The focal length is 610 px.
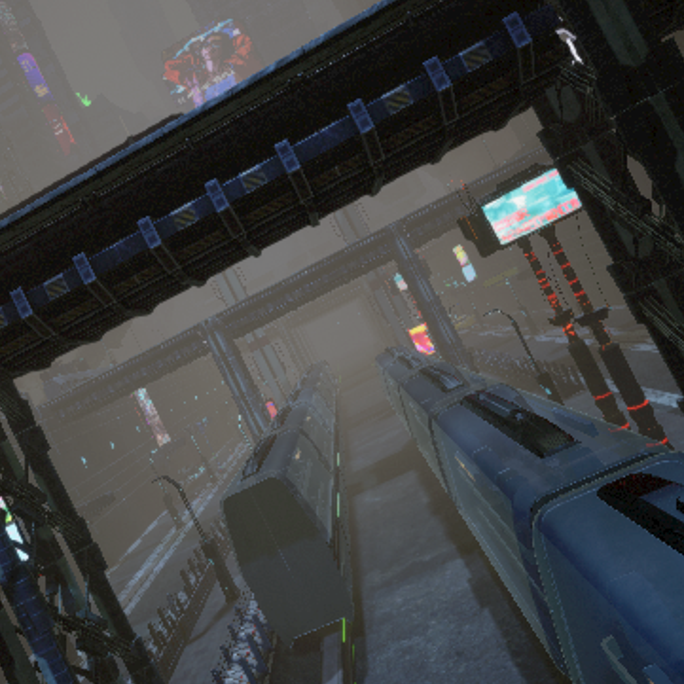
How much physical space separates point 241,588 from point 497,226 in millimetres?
17055

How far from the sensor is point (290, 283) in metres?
39.8

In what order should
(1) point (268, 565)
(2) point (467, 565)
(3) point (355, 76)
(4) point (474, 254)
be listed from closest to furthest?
(3) point (355, 76)
(1) point (268, 565)
(2) point (467, 565)
(4) point (474, 254)

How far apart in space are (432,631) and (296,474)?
7.16 metres

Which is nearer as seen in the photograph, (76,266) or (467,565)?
(76,266)

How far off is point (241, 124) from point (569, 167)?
6621 mm

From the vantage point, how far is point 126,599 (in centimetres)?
3005

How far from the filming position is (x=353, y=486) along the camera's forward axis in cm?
3657

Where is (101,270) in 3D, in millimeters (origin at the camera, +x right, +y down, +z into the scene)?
(-4286, -1276, 10186)

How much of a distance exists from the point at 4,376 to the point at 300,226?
657cm

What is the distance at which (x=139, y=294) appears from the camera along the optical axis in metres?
10.9

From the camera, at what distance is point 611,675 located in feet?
27.9

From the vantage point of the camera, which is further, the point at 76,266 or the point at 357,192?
the point at 357,192

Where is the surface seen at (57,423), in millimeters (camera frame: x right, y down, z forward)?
(-20158, 5770, 40121)

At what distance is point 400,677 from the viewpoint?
54.1 feet

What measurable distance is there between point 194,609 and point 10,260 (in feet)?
59.5

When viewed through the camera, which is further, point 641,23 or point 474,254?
point 474,254

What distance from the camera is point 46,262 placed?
1012 cm

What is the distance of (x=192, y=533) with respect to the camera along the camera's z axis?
38.0 metres

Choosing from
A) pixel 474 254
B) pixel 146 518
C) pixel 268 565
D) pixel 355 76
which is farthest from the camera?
pixel 474 254

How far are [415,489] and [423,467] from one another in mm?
3296

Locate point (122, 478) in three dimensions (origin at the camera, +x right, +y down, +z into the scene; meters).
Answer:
(-17.61, 10.87, 45.94)

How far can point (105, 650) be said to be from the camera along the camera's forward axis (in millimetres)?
11842
